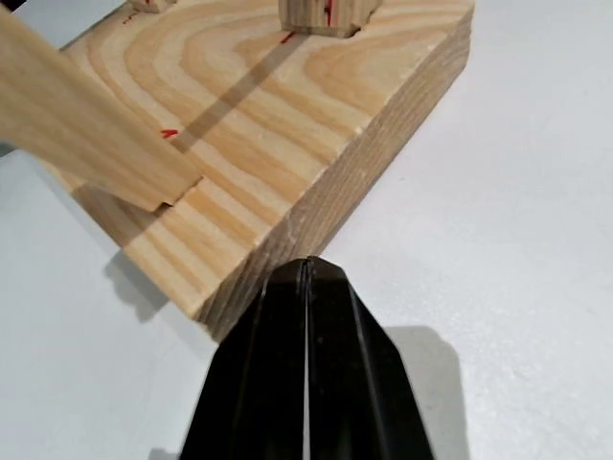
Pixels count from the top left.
[request] Give me the range from the camera to pixel (251, 250). Use m. Just the number.
[reply] 0.085
[request] Which would the camera see as farther away: pixel (557, 219) or pixel (117, 276)?
[reply] pixel (117, 276)
[request] How far is pixel (285, 164) from me, looking through this camera (m)? Just the number.
[reply] 0.097
